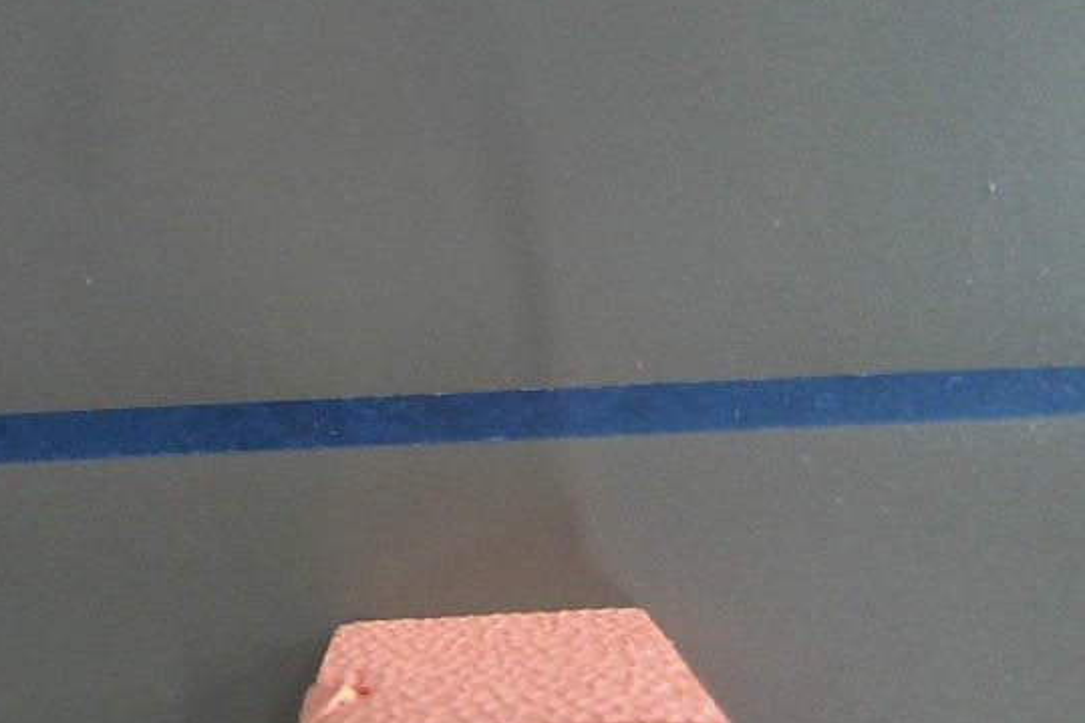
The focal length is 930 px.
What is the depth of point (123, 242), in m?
0.19
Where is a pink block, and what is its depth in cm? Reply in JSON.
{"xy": [542, 693], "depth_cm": 13.8}
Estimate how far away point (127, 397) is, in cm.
18.9
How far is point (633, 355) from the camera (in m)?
0.19
